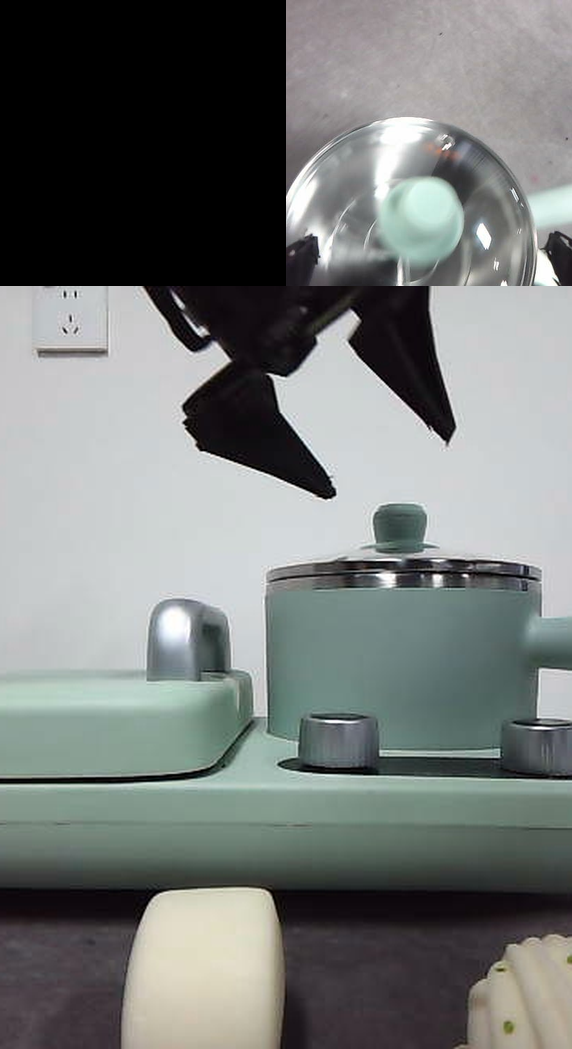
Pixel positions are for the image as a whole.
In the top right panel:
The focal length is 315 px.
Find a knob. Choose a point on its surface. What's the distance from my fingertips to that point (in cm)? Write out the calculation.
Where the fingertips would meet: pixel (436, 243), depth: about 12.3 cm
Knob: pixel (421, 219), depth: about 15.7 cm
Forward = object depth - fingertip depth = 15.7 - 12.3 = 3.4 cm
Right of the fingertips: about -0.7 cm
Down from the fingertips: about -0.4 cm
Straight-line distance = sqrt(forward^2 + right^2 + down^2) = sqrt(3.4^2 + (-0.7)^2 + (-0.4)^2) = 3.5 cm
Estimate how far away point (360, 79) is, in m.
0.414
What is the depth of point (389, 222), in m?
0.174
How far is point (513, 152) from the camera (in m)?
0.416
